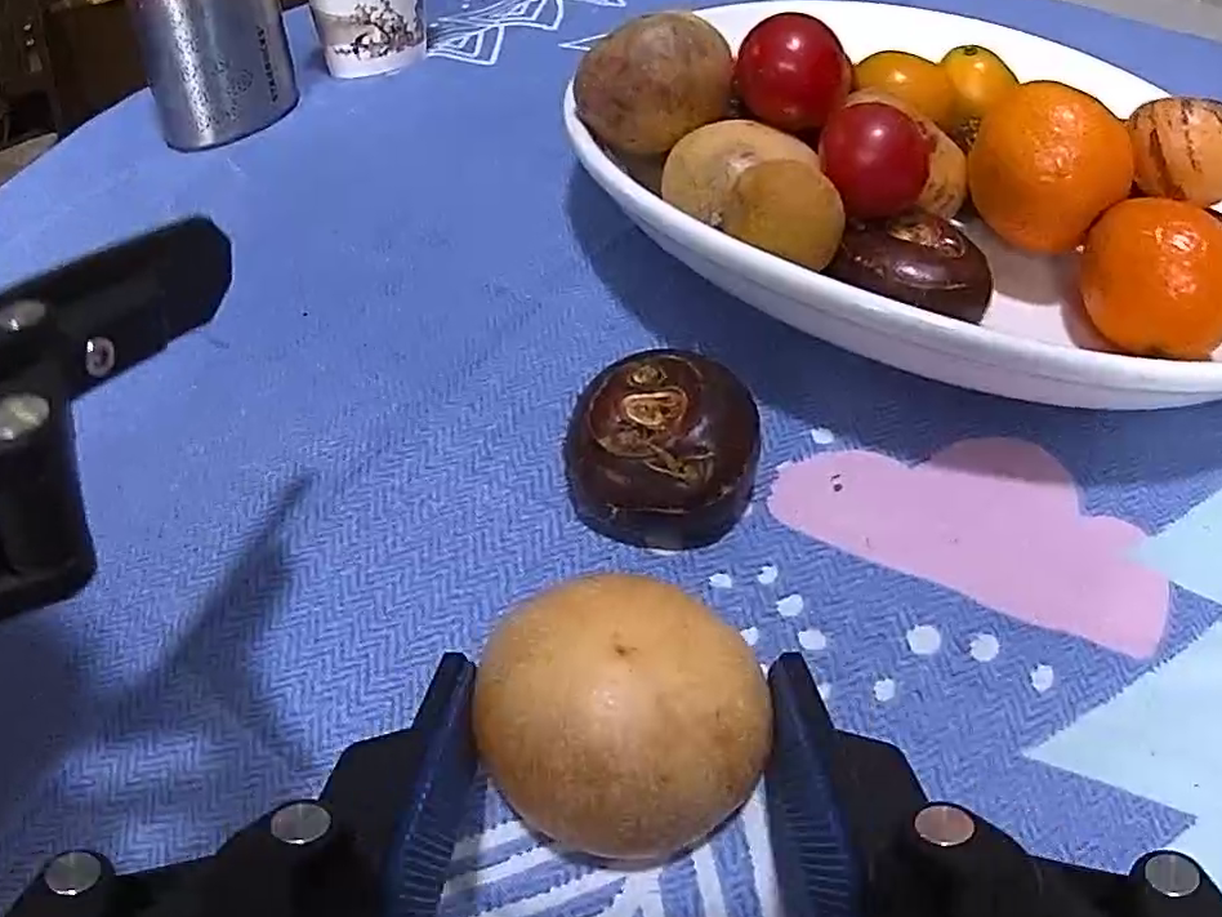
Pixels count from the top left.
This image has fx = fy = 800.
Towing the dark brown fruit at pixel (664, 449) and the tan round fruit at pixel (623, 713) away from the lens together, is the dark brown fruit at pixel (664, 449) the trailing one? No.
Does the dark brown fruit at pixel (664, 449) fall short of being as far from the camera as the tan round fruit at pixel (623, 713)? No.
